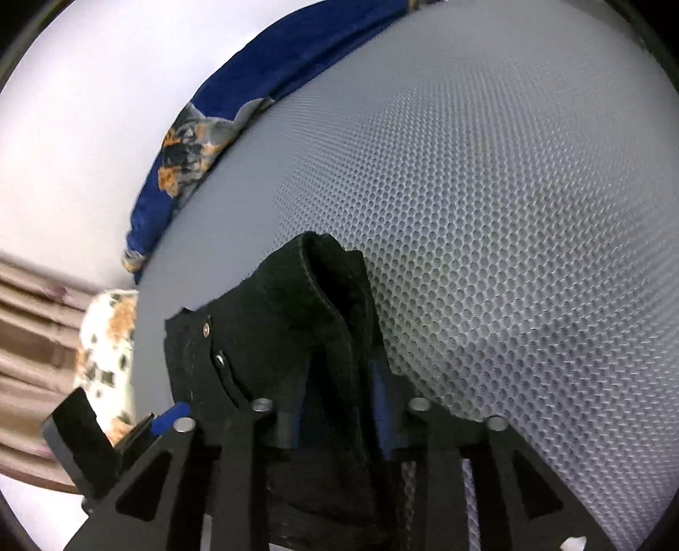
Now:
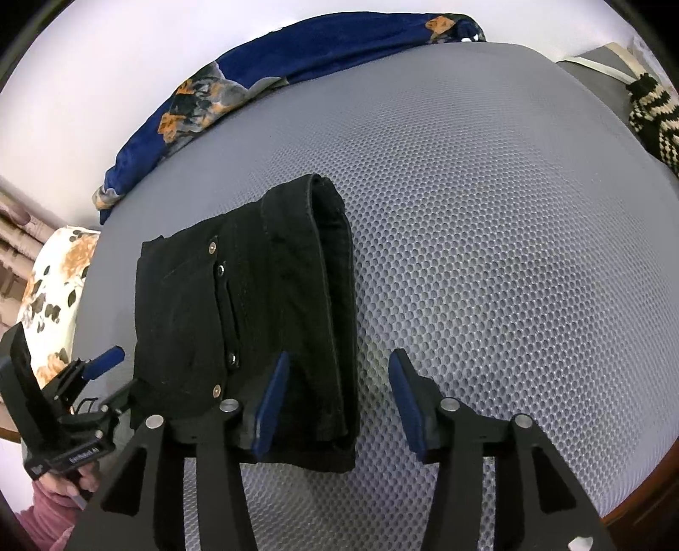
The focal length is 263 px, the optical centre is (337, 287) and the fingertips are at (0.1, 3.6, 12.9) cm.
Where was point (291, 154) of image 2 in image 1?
[298, 179]
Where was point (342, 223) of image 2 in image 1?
[360, 296]
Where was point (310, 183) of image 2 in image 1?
[302, 249]
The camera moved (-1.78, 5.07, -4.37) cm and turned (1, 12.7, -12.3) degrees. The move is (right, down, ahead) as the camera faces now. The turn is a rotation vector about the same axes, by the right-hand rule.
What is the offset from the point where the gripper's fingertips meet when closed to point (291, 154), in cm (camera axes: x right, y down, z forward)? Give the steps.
Match in image 1: (298, 179)
Lens distortion: too large to triangulate
Depth ≈ 27.3 cm
Right of the camera ≈ -5.4 cm
Down from the camera ≈ -15.5 cm
From the fingertips = (right, down, depth) - fingertips = (-5.4, -15.5, 27.3) - (0.1, 3.6, 12.9) = (-5.5, -19.1, 14.4) cm
Between the fingers? no
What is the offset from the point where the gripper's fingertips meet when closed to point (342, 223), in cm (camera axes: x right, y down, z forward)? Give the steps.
Match in image 1: (360, 296)
Lens distortion: small
Corrected for the turn = (360, 296) rotated by (-1, -12.7, 12.3) degrees = (299, 299)
Disparity in y = 299 - 223 = 76 px
Pixels from centre = 299 - 287 = 12 px
Depth = (focal length × move down - pixels from centre × move ahead) / disparity = (263 × 5.07 - 12 × (-4.37)) / 76 = (1333.41 - (-52.44)) / 76 = 1385.85 / 76 = 18.2 cm
Right of the camera ≈ 0.3 cm
Down from the camera ≈ -4.6 cm
From the fingertips = (right, down, depth) - fingertips = (0.3, -4.6, 18.2) - (0.1, 3.6, 12.9) = (0.2, -8.2, 5.3) cm
Between the fingers? no
